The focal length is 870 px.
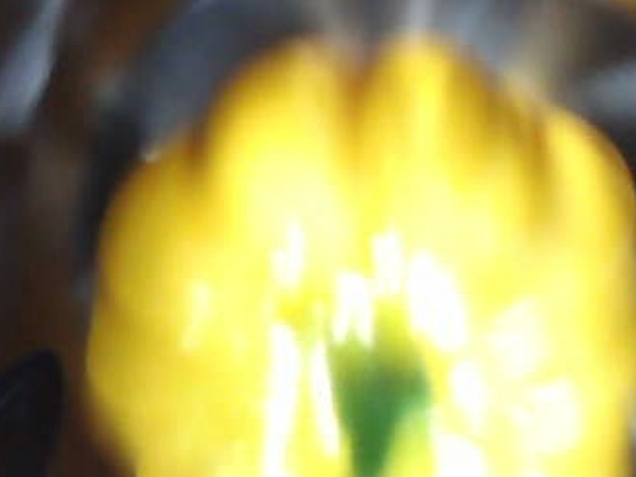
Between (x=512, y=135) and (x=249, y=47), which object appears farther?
(x=249, y=47)

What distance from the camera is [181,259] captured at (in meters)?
0.100

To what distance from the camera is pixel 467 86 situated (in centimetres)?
9.5

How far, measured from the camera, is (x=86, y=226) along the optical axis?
15.3 cm

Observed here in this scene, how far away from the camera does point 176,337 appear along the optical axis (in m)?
0.102

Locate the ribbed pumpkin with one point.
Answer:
(368,425)

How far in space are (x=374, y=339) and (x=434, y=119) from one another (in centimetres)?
2.5

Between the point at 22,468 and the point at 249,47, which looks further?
the point at 249,47

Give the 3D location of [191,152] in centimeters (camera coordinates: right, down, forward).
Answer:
(-1.4, -1.0, 10.0)

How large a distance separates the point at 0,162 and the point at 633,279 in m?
0.096

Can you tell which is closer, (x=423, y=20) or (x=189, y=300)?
(x=189, y=300)

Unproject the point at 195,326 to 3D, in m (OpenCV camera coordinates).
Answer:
(-0.014, 0.010, 0.101)

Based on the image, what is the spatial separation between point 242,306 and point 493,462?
35mm

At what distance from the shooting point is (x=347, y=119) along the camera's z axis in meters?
0.094

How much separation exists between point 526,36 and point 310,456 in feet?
0.264

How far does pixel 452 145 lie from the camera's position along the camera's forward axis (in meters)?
0.093

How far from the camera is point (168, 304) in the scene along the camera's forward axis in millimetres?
102

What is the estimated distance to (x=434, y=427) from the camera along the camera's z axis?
10.3 centimetres
